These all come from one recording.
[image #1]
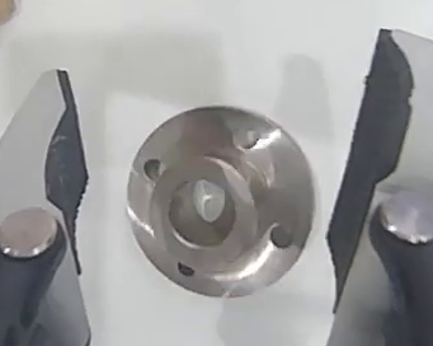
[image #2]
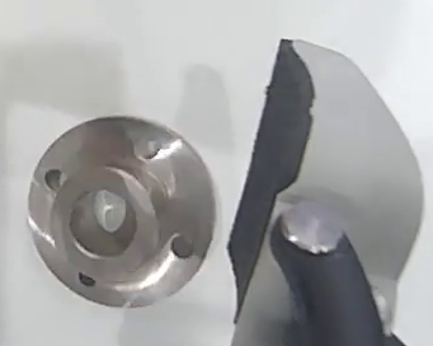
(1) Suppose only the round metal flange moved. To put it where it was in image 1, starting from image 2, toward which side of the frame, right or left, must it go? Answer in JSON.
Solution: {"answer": "right"}
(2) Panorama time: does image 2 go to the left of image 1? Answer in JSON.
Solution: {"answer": "no"}
